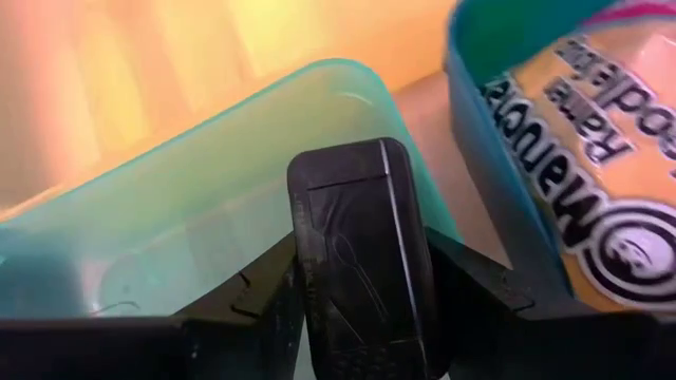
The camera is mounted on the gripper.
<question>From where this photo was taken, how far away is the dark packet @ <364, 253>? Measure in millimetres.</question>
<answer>79</answer>
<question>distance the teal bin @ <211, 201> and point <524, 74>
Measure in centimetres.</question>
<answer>15.6</answer>
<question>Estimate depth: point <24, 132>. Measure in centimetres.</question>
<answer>22.4</answer>
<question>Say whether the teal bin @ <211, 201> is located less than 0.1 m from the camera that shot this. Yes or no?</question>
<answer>No.</answer>
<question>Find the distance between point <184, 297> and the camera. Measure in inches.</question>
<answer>7.1</answer>
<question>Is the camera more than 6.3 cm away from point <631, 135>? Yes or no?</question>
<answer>Yes.</answer>
